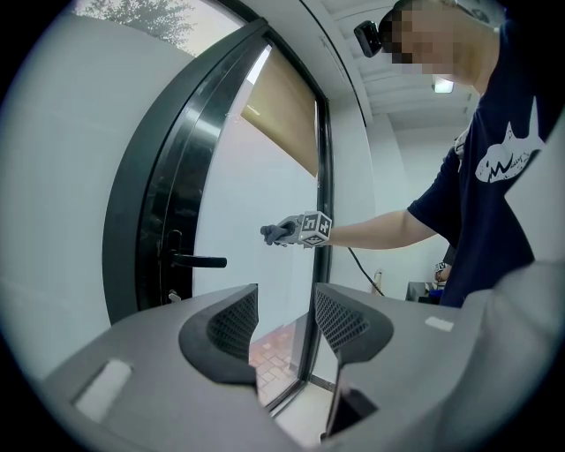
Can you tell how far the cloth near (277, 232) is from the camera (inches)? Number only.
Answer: 17.1
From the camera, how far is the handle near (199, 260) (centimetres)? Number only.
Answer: 24.4
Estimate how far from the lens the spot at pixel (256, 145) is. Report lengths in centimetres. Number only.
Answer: 43.4
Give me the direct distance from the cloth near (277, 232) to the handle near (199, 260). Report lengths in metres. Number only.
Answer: 0.250
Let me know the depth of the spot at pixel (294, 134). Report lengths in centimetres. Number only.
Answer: 59.7
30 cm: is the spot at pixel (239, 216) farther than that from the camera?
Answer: yes
